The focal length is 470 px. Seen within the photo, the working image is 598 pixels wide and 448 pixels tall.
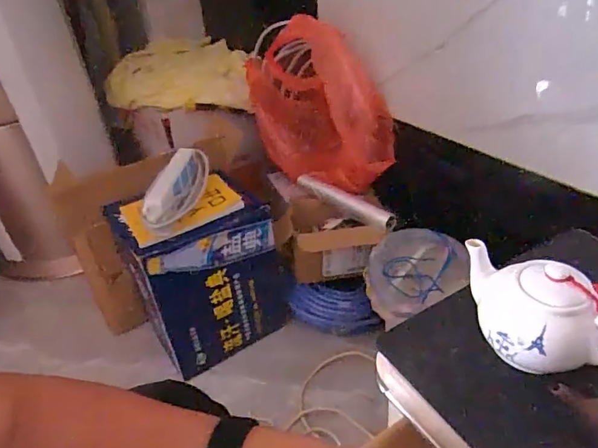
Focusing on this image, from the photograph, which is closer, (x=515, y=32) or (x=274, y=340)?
(x=515, y=32)

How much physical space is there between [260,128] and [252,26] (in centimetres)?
53.8

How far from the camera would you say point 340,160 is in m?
1.092

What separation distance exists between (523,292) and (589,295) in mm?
56

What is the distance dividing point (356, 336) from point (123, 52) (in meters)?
1.094

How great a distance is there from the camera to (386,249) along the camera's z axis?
88.2cm

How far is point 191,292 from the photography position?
34.23 inches

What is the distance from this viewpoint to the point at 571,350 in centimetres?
42.8

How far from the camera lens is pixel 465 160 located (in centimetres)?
84.4

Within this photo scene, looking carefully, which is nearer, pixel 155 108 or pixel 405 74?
pixel 405 74

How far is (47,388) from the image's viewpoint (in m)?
0.309

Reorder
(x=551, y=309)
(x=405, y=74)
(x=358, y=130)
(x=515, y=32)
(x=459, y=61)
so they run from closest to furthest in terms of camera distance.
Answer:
(x=551, y=309) < (x=515, y=32) < (x=459, y=61) < (x=405, y=74) < (x=358, y=130)

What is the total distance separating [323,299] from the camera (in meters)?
0.978

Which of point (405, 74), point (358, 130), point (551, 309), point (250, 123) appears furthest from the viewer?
point (250, 123)

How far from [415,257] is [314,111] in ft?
1.503

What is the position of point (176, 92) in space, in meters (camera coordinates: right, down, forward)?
(-0.327, -0.351, 1.257)

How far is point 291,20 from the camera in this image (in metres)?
1.041

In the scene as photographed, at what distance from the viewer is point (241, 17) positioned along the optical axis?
4.945ft

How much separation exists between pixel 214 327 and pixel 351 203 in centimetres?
37.4

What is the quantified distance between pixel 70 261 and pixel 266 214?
0.723 metres

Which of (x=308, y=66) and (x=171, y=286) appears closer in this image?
(x=171, y=286)

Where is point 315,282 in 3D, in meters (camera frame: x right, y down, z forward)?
(0.036, 0.126, 1.004)

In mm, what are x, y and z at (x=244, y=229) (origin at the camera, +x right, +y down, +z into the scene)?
(-99, 9, 855)
